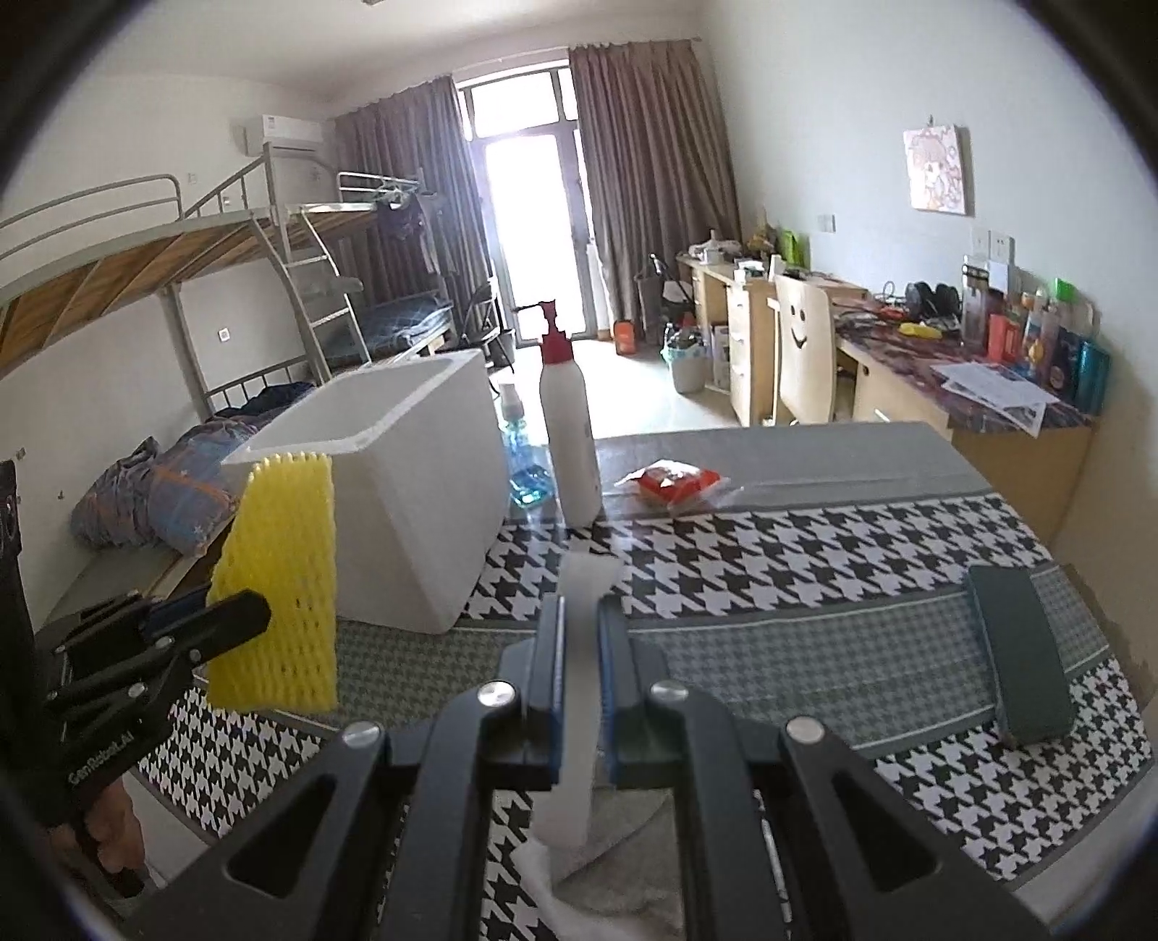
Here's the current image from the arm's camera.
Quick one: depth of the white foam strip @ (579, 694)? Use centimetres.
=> 10.7 cm.
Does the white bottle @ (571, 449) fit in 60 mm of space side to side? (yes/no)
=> yes
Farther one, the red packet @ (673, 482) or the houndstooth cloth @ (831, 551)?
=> My answer is the red packet.
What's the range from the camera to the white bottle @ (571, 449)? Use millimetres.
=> Approximately 357 mm.
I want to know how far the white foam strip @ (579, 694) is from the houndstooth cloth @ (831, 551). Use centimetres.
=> Just about 29.7 cm.
